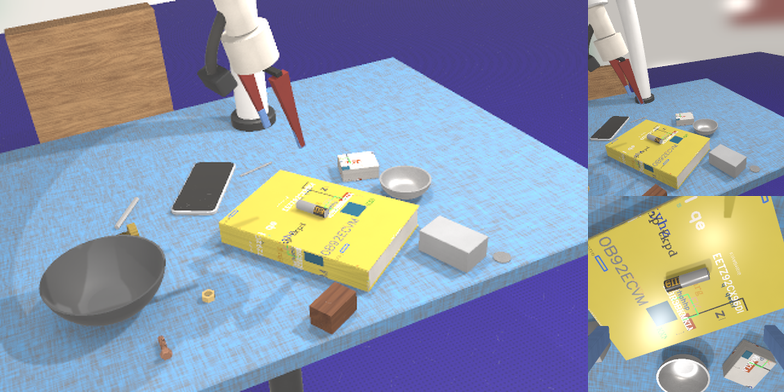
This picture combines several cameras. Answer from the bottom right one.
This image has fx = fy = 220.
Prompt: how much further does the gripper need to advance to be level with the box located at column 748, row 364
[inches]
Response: The box located at column 748, row 364: 7.1 inches.

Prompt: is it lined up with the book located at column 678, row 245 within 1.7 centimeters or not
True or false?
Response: false

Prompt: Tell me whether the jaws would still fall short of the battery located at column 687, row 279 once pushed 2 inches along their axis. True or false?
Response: true

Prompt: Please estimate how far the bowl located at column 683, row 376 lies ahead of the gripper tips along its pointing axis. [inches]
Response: 8.5 inches ahead.

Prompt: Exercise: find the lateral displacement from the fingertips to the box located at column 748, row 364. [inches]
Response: 3.5 inches to the right to line up with the box located at column 748, row 364.

